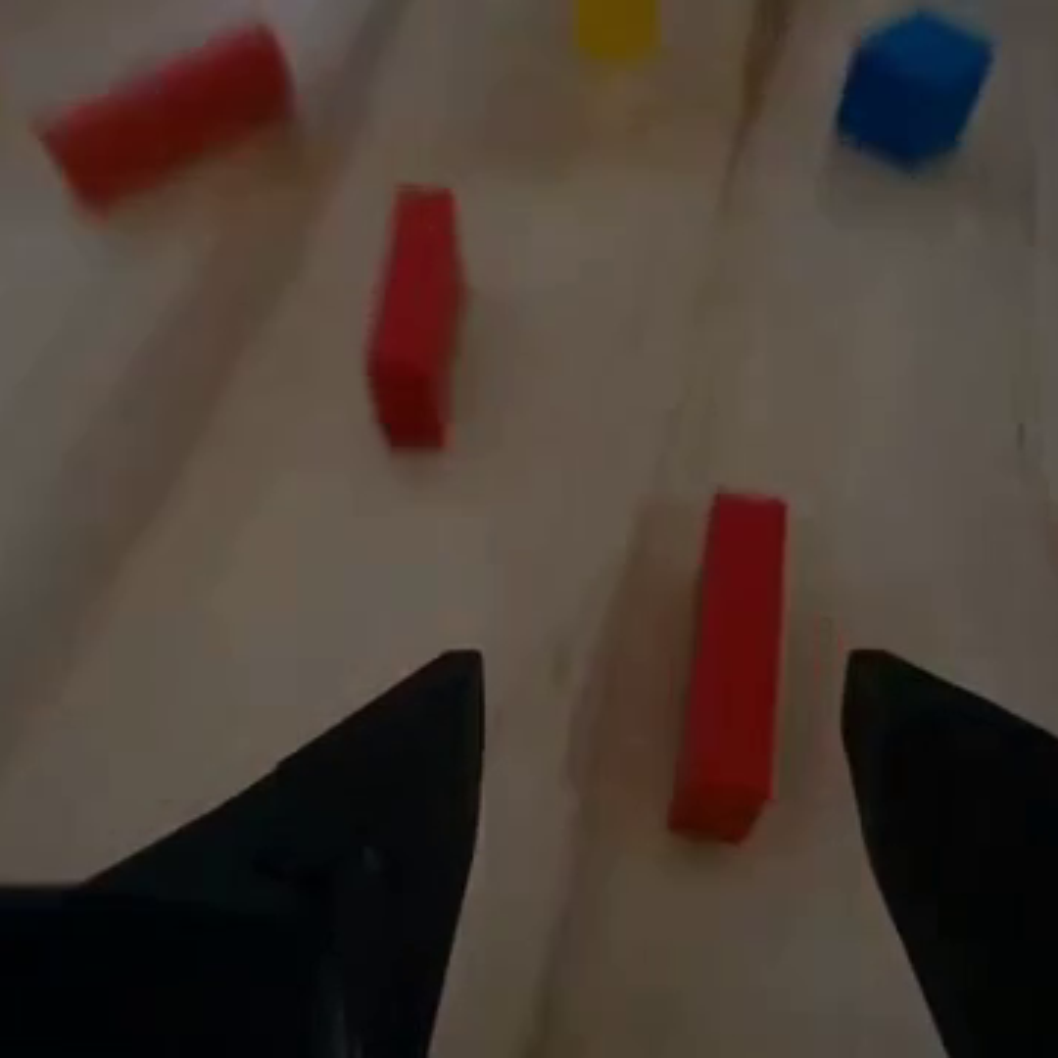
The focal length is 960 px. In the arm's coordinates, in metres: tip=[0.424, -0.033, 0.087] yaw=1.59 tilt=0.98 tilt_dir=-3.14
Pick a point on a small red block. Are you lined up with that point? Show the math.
Small red block: pixel (727, 762)
Spot straight below the gripper: (630, 906)
Gap right in the image ≈ 0.015 m
Gap up in the image ≈ 0.016 m
Image right, in the arm's axes = (cos(yaw), sin(yaw)) = (cos(1.59), sin(1.59)) = (-0.019, 1.000)
Image up, in the arm's axes = (-sin(yaw), cos(yaw)) = (-1.000, -0.019)
Move = gap right * image right + gap up * image up = 0.015 * (-0.019, 1.000) + 0.016 * (-1.000, -0.019) = (-0.016, 0.015) m
New position = tip + move = (0.424, -0.033) + (-0.016, 0.015) = (0.408, -0.018) m
Length of the move = sqrt((-0.016)^2 + 0.015^2) = 0.022 m
Lined up (within 0.02 m)? 0.022 >= 0.02, so no
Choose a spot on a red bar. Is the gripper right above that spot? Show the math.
Red bar: pixel (124, 142)
Spot straight below the gripper: (630, 906)
Gap right in the image ≈ -0.144 m
Gap up in the image ≈ 0.205 m
Image right, in the arm's axes = (cos(yaw), sin(yaw)) = (cos(1.59), sin(1.59)) = (-0.019, 1.000)
Image up, in the arm's axes = (-sin(yaw), cos(yaw)) = (-1.000, -0.019)
Move = gap right * image right + gap up * image up = -0.144 * (-0.019, 1.000) + 0.205 * (-1.000, -0.019) = (-0.202, -0.148) m
New position = tip + move = (0.424, -0.033) + (-0.202, -0.148) = (0.222, -0.181) m
Length of the move = sqrt((-0.202)^2 + (-0.148)^2) = 0.250 m
Lined up (within 0.02 m)? 0.250 >= 0.02, so no
